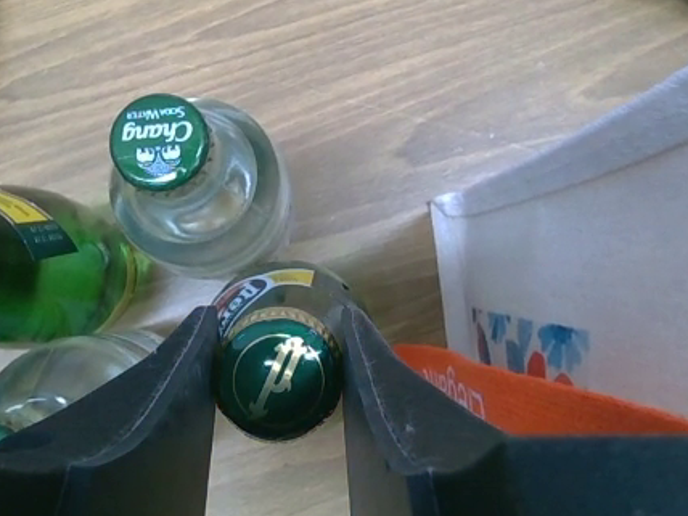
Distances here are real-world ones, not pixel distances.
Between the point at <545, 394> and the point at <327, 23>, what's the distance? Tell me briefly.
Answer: About 10.1 inches.
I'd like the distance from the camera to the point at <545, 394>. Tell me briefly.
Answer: 6.1 inches, roughly.
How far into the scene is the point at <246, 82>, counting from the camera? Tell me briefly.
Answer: I'd estimate 13.3 inches.
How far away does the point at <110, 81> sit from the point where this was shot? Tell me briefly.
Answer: It's roughly 13.2 inches from the lens.
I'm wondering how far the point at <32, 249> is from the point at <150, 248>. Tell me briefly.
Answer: Just about 1.6 inches.
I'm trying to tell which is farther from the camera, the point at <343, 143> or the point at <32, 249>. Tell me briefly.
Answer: That would be the point at <343, 143>.
